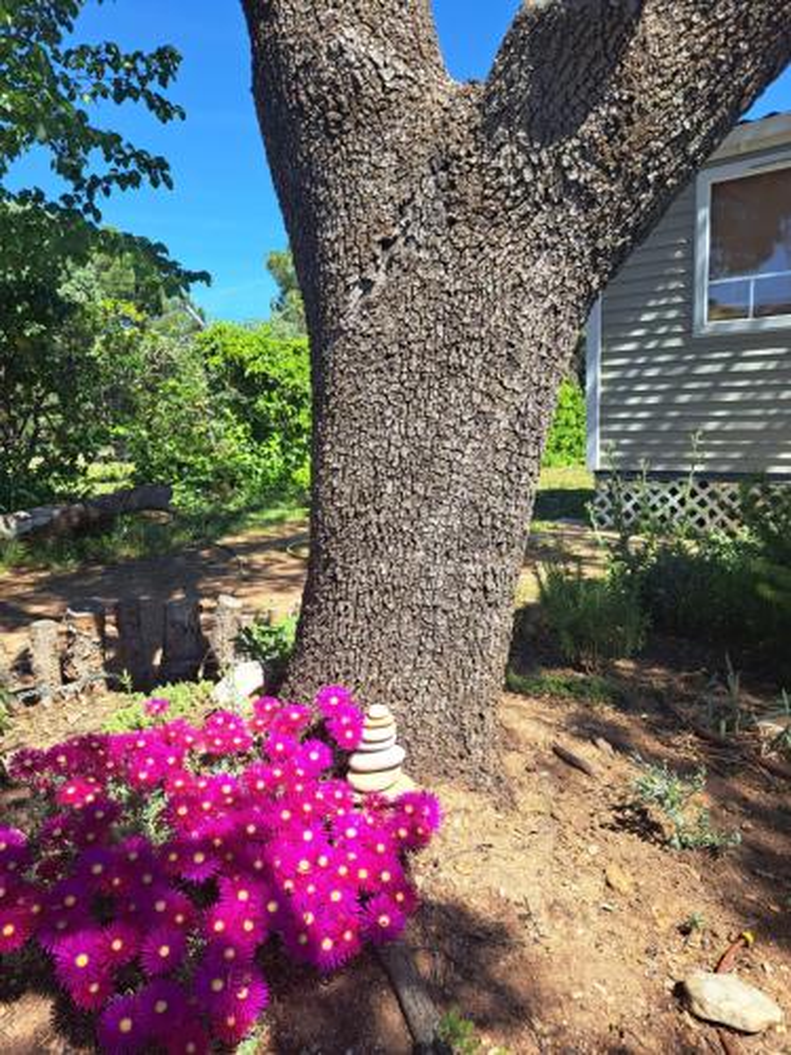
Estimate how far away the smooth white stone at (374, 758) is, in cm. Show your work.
Edges: (348, 763), (406, 755)
Physical span ~ 17.3 cm
Span in pixels = sqrt((406 - 348)**2 + (763 - 755)**2) = 59 px
Focal length ~ 730 px
Distance from the camera = focal length * physical span / span in pixels = 730 * 17.3 / 59 = 214.1 cm
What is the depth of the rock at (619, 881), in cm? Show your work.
Edges: (604, 870), (634, 891)
Physical span ~ 10.4 cm
Span in pixels = sqrt((634 - 604)**2 + (891 - 870)**2) = 37 px
Distance from the camera = focal length * physical span / span in pixels = 730 * 10.4 / 37 = 205.2 cm
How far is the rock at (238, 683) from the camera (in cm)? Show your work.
Edges: (217, 705), (260, 663)
Physical span ~ 23.8 cm
Span in pixels = sqrt((260 - 217)**2 + (705 - 663)**2) = 60 px
Distance from the camera = focal length * physical span / span in pixels = 730 * 23.8 / 60 = 289.6 cm
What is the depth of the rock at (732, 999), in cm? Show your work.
Edges: (682, 986), (782, 1016)
Physical span ~ 23.6 cm
Span in pixels = sqrt((782 - 682)**2 + (1016 - 986)**2) = 104 px
Distance from the camera = focal length * physical span / span in pixels = 730 * 23.6 / 104 = 165.7 cm
